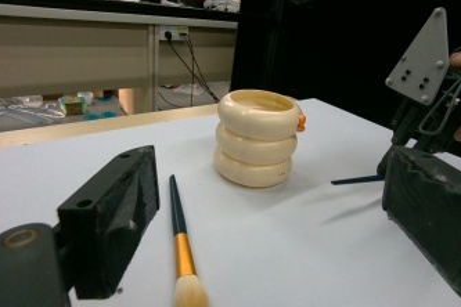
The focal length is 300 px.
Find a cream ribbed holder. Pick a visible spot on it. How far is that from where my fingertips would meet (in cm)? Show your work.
Where the fingertips would meet: pixel (273, 161), depth ≈ 11.4 cm
Cream ribbed holder: pixel (260, 123), depth ≈ 32.6 cm
Ahead = object depth - fingertip depth = 32.6 - 11.4 = 21.2 cm
Right of the fingertips ≈ 0.5 cm
Down from the fingertips ≈ -2.7 cm
Total distance = √(ahead² + right² + down²) = √(21.2² + 0.5² + (-2.7)²) = 21.4 cm
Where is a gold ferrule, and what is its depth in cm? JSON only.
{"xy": [186, 264], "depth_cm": 24.4}
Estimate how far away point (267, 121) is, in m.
0.326
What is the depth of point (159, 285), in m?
0.234
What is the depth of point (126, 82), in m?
1.649
